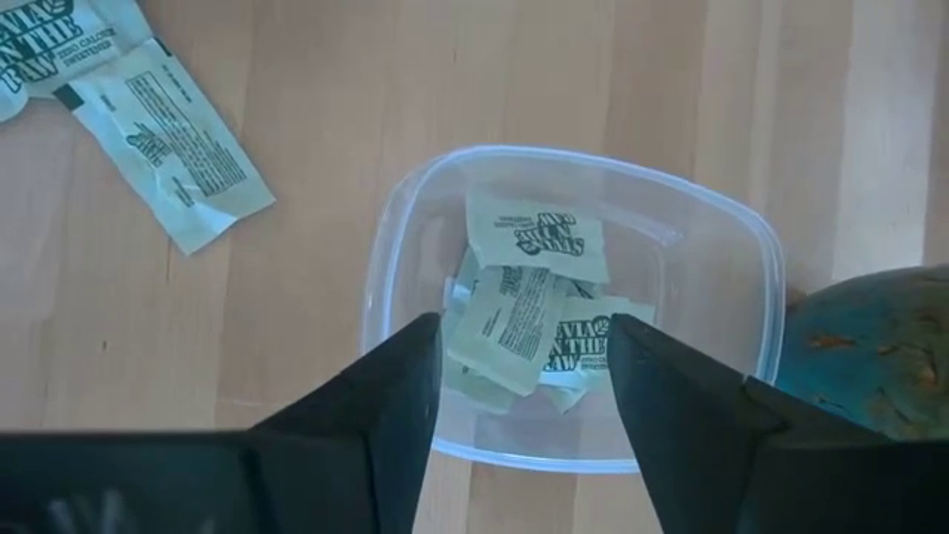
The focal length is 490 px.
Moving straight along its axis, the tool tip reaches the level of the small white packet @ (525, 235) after 0.073 m.
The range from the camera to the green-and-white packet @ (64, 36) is 0.144 m.
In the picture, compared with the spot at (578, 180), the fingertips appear lower.
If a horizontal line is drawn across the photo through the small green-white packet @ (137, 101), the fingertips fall below it.
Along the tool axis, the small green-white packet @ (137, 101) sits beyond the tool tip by 0.063 m.
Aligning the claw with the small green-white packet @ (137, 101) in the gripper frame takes 0.117 m to the left and 0.051 m up.
